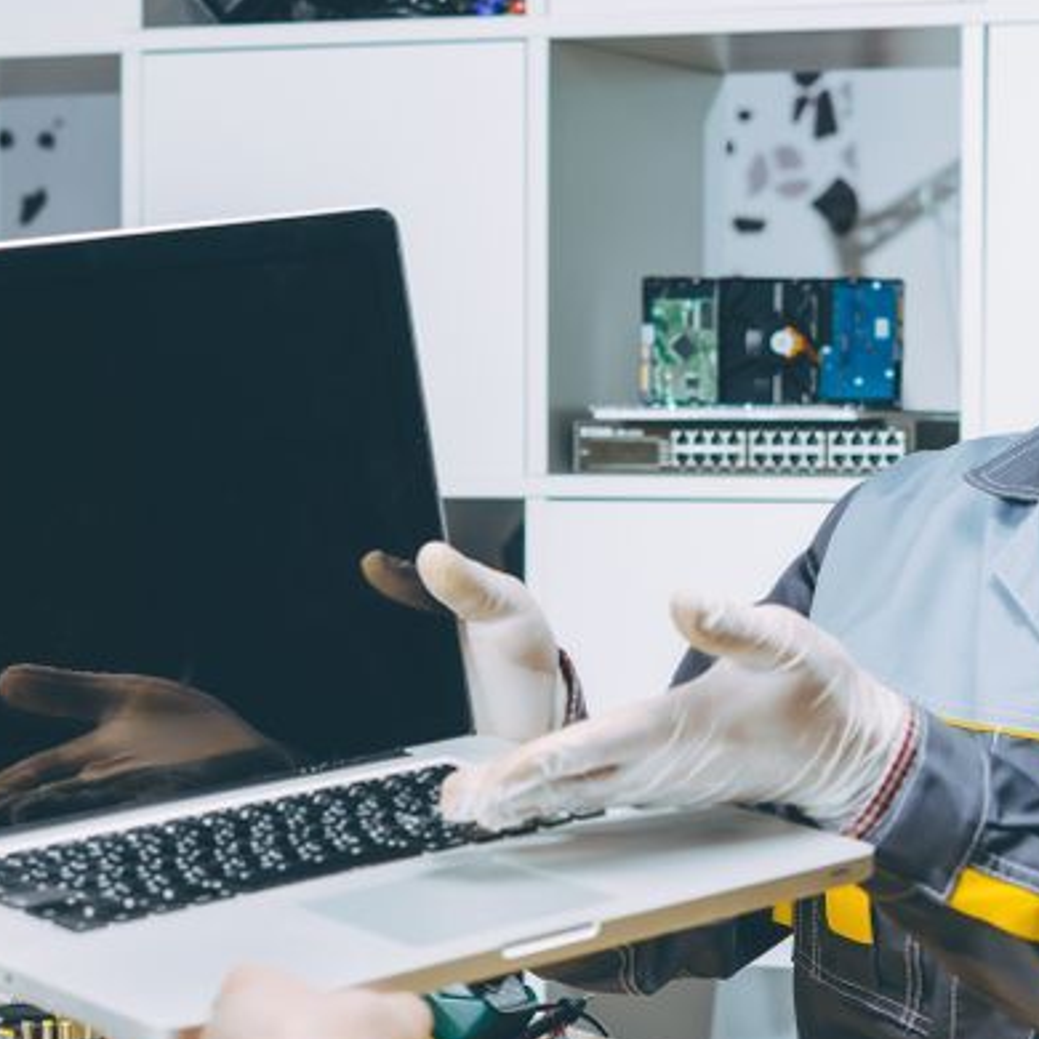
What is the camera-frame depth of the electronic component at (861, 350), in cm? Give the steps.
Opposite edges: (865, 277), (859, 407)
True size parallel to the image plane ≈ 12.3 cm
Apparent size = sqrt((865 - 859)^2 + (407 - 277)^2) = 130 px
Focal length ≈ 2700 px
Depth = focal length * true size / apparent size = 2700 * 12.3 / 130 = 255.5 cm
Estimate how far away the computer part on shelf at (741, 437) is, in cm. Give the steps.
Opposite edges: (569, 442), (954, 442)
True size parallel to the image plane ≈ 35.8 cm
Apparent size = 954 - 569 = 385 px
Depth = focal length * true size / apparent size = 2700 * 35.8 / 385 = 251.1 cm
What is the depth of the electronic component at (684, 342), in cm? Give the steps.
Opposite edges: (679, 276), (679, 408)
True size parallel to the image plane ≈ 12.6 cm
Apparent size = 408 - 276 = 132 px
Depth = focal length * true size / apparent size = 2700 * 12.6 / 132 = 257.7 cm
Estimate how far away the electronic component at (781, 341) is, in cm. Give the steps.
Opposite edges: (771, 277), (771, 406)
True size parallel to the image plane ≈ 12.2 cm
Apparent size = 406 - 277 = 129 px
Depth = focal length * true size / apparent size = 2700 * 12.2 / 129 = 255.3 cm
